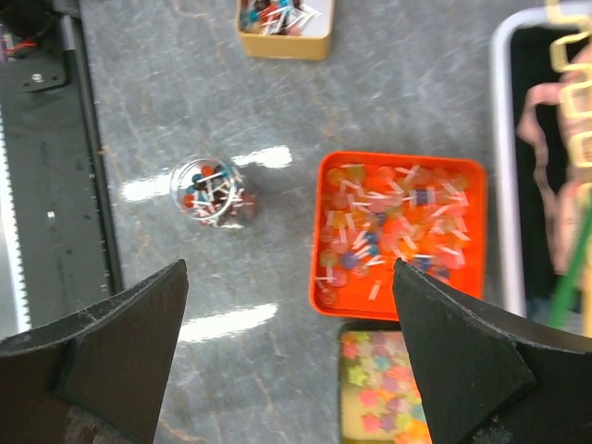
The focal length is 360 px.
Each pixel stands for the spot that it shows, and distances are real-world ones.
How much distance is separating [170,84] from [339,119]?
0.765 feet

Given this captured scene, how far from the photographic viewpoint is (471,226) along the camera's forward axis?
0.426 m

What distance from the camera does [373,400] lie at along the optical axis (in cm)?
43.1

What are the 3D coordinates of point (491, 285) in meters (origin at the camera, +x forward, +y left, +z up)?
(0.434, -0.239, -0.076)

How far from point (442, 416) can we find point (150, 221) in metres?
0.441

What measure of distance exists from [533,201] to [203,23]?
18.18 inches

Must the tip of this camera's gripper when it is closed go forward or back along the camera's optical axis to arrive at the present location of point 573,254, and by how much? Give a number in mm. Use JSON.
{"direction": "forward", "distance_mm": 175}

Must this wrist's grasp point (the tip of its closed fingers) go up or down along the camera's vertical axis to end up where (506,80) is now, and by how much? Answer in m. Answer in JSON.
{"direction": "up", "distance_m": 0.163}

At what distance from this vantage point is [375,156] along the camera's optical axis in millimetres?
416

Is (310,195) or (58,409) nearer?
(58,409)

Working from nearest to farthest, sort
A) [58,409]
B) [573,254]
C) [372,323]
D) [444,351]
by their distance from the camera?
[58,409] → [444,351] → [573,254] → [372,323]

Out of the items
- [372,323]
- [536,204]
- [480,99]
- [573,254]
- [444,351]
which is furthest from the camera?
[480,99]

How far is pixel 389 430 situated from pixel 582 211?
0.317m

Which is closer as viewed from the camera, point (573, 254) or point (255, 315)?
point (573, 254)

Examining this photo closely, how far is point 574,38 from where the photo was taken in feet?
1.123

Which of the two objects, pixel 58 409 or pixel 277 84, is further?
pixel 277 84

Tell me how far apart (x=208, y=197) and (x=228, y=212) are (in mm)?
27

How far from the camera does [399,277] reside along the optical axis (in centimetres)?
14.4

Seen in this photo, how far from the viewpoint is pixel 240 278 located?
1.510 ft

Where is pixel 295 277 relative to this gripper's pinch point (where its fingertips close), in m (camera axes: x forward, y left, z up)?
(0.308, -0.003, -0.048)

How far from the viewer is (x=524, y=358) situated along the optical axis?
0.066 metres

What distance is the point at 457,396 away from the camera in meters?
0.093

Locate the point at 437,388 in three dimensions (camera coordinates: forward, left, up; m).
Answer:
(0.106, -0.042, -0.049)

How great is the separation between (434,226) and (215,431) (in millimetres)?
371

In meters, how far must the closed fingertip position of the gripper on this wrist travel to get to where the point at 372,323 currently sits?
0.314

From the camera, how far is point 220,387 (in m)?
0.451

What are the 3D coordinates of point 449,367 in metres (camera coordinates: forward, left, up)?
(0.097, -0.042, -0.039)
